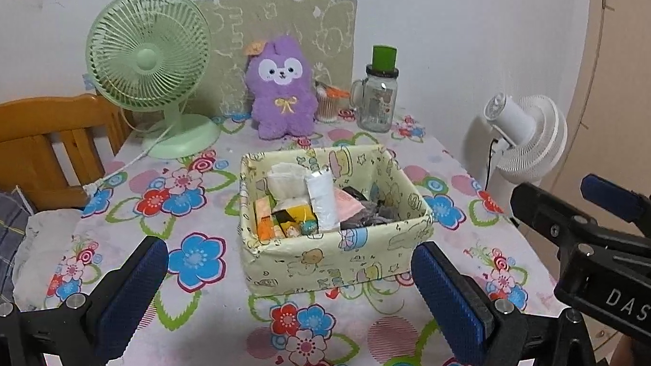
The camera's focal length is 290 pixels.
- Does the purple plush toy sit sideways between the green desk fan and the image's left edge?
A) no
B) yes
- A
- Printed on a clear overhead transparency and flipped over, which side of the green desk fan would the purple plush toy show up on, left or right?
A) right
B) left
- B
